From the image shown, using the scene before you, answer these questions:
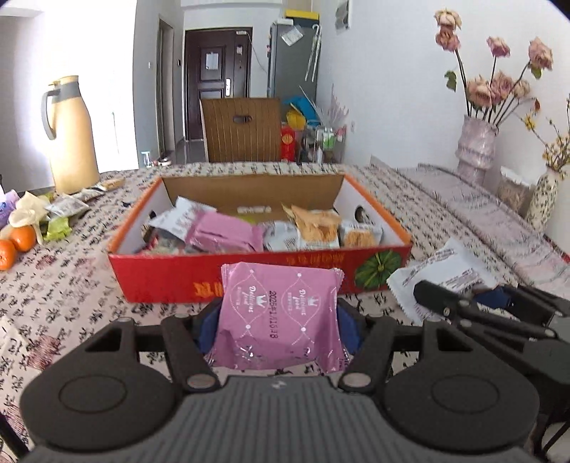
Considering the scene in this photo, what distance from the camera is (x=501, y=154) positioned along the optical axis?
1.979ft

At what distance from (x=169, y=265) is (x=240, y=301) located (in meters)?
0.134

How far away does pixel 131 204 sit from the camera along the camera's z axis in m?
0.476

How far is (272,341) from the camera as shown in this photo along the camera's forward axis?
4.83 inches

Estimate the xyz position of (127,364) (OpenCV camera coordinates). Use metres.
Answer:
(-0.042, 0.034, 0.058)

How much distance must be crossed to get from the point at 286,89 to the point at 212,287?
3.014 metres

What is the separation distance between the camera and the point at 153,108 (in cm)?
275.4

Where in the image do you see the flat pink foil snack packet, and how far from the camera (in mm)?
[279, 310], 131 mm

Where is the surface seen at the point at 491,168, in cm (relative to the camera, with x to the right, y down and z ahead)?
(64.5, -21.4, 60.4)

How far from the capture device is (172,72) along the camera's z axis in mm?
3205

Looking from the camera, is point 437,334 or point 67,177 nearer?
point 437,334

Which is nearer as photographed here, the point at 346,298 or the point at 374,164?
the point at 346,298

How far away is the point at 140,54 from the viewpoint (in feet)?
6.729

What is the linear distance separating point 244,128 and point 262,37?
148.84 inches

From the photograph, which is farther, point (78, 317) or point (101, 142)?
point (101, 142)

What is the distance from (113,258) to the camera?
0.733ft

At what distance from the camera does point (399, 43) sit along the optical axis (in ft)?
3.485

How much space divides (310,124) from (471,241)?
2286mm
